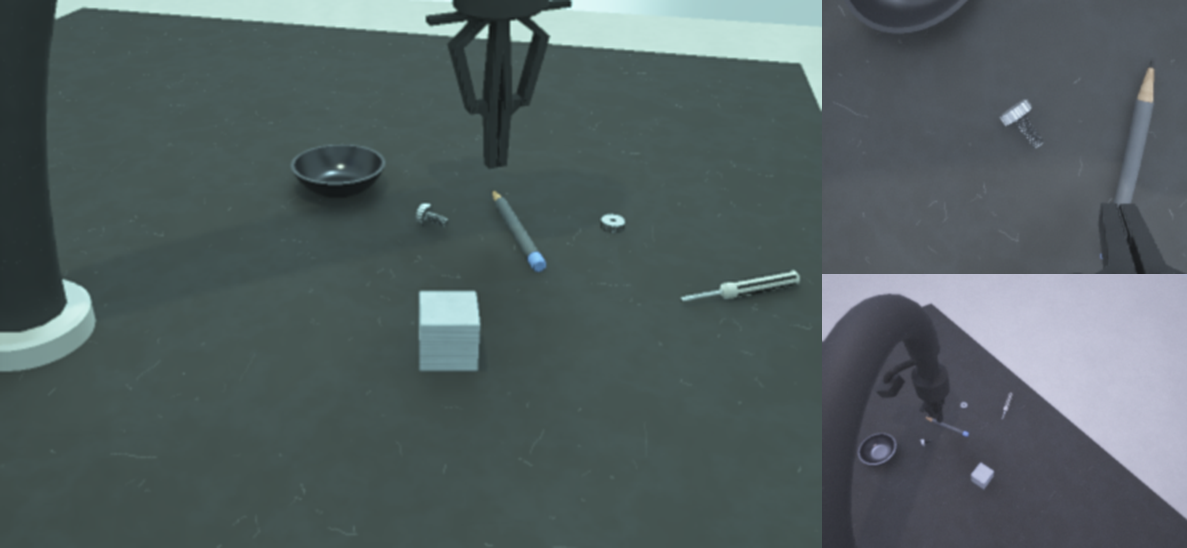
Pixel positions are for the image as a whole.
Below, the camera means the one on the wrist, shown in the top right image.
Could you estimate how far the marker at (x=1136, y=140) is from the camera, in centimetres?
That's 18.6 centimetres.

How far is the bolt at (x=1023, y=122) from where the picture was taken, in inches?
Approximately 7.5 inches.

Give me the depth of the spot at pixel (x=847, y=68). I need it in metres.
Depth: 0.205 metres.

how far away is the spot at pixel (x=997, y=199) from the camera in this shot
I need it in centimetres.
Somewhere near 21.8 centimetres.

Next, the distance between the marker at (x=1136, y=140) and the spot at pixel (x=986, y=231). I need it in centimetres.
Around 11.8 centimetres.

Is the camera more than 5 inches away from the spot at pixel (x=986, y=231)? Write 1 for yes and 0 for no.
1

